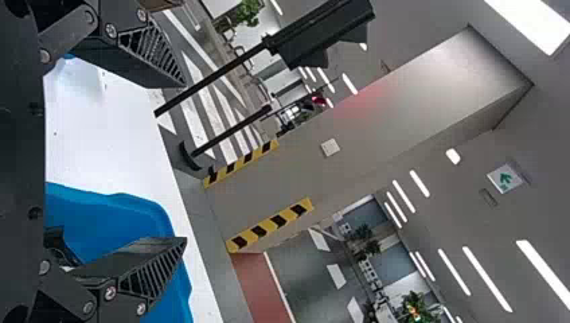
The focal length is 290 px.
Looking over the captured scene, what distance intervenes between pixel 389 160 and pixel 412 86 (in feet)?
2.221

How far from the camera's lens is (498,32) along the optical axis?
2.199 metres

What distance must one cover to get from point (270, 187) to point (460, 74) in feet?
5.900

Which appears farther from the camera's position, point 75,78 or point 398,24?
point 398,24

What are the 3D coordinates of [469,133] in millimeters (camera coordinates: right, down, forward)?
(1651, -241, 2653)

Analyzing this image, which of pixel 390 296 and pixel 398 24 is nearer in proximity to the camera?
pixel 398 24

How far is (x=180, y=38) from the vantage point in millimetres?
5198

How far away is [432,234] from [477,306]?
1972 mm

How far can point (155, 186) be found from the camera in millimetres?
536

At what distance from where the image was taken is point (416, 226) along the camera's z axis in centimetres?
830.2

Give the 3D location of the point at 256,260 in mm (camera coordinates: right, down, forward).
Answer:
(-349, 1049, 3049)

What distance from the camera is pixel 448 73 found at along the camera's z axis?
2.366 meters

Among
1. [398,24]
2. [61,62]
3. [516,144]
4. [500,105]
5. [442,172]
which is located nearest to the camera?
[61,62]

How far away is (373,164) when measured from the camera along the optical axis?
2307 millimetres

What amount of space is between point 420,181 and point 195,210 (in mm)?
5062

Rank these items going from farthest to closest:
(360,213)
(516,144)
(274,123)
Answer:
(360,213), (274,123), (516,144)

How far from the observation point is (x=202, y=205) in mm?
2459

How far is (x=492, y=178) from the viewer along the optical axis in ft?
9.431

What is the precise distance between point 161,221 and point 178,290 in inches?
3.42

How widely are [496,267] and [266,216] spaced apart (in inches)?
177.72

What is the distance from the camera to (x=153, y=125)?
658 millimetres

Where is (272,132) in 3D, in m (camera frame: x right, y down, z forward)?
(-0.485, -0.778, 8.242)

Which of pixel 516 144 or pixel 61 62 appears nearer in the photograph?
pixel 61 62
